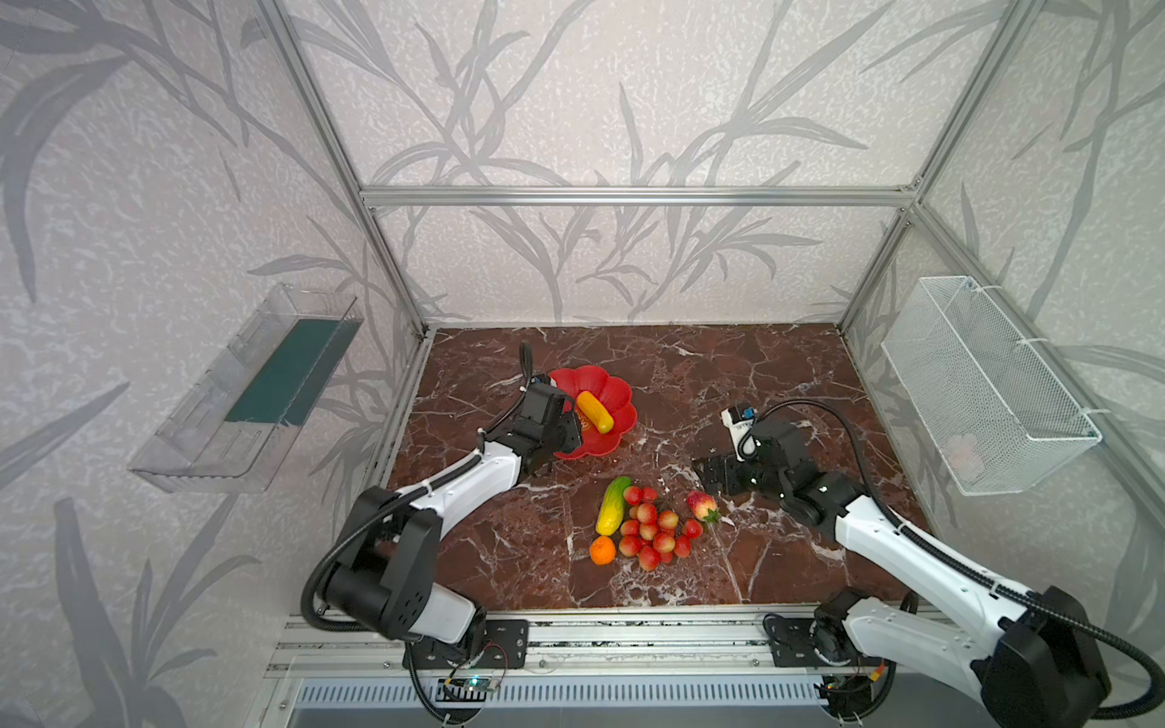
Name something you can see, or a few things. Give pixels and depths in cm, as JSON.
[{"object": "fake strawberry with green leaf", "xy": [703, 506], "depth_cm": 86.6}, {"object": "fake orange", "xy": [602, 550], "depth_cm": 81.6}]
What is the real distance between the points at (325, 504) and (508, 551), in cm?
37.8
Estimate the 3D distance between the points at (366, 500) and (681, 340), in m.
0.894
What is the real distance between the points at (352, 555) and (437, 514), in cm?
8.8
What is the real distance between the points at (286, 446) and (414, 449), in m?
0.389
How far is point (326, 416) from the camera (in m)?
0.892
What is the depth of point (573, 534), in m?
0.878
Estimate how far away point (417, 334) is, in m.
1.256
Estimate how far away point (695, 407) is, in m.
1.072
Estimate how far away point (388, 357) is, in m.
1.124
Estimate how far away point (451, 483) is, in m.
0.524
